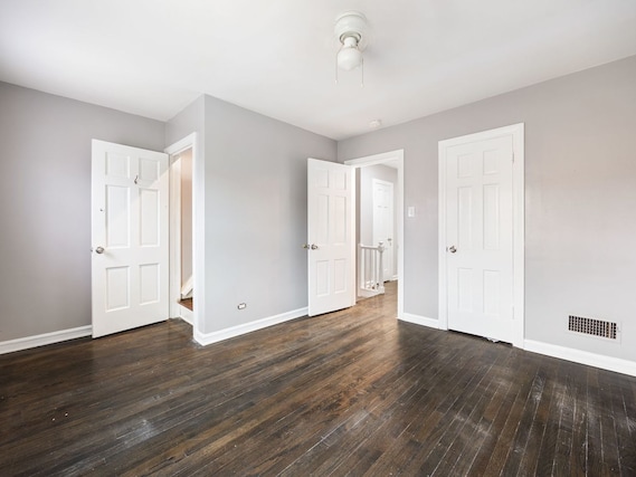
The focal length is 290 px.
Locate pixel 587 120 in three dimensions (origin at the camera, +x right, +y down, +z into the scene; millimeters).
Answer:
(2298, -1013, 2536)

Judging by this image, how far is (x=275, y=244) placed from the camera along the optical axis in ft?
11.8

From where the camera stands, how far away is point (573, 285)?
8.54 ft

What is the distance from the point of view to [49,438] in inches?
63.2

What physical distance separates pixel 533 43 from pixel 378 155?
197 cm

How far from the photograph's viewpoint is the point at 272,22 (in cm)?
193

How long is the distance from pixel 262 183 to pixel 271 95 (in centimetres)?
95

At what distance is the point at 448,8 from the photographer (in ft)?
5.97

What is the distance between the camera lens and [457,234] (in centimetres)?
327

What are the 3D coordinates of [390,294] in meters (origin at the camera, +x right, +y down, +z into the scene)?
(1.29, 0.99, 5.21)

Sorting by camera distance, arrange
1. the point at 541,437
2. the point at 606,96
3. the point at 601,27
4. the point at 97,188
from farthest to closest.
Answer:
the point at 97,188, the point at 606,96, the point at 601,27, the point at 541,437

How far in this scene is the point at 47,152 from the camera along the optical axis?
286cm

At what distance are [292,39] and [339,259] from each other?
8.84 feet

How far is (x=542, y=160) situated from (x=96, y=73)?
407 cm

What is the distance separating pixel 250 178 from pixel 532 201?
2.86 m

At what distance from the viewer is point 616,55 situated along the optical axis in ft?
7.63

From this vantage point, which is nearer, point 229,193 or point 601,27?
point 601,27

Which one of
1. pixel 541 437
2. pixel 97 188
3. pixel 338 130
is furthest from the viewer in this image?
pixel 338 130

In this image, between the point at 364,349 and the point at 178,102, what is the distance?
3.21m

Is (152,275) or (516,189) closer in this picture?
(516,189)

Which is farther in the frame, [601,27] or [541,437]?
[601,27]

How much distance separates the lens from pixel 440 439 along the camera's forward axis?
164 centimetres

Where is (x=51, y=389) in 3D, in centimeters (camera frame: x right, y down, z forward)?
(-193, 109, 208)
